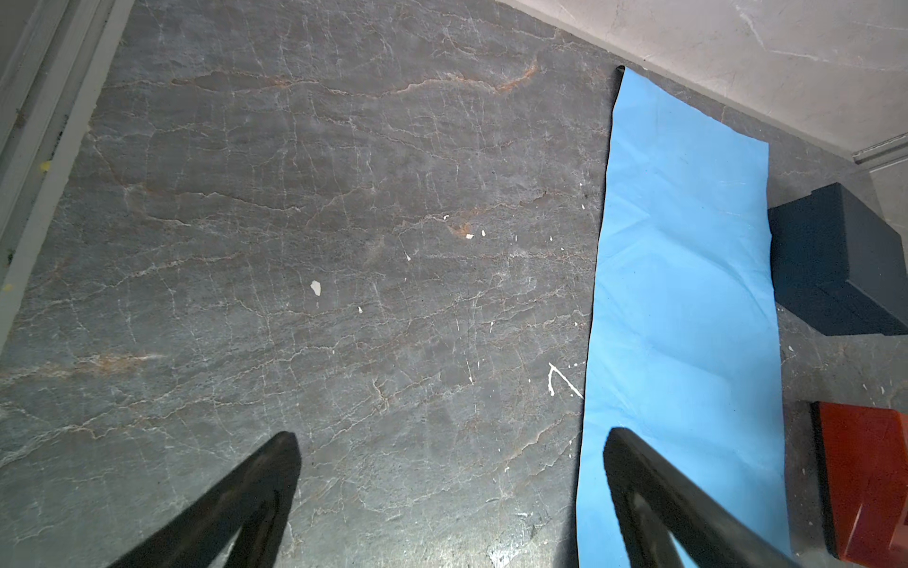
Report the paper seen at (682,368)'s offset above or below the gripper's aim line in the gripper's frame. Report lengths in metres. 0.14 metres down
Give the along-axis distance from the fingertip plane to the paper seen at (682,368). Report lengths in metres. ~0.19 metres
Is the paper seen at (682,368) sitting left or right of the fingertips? Right
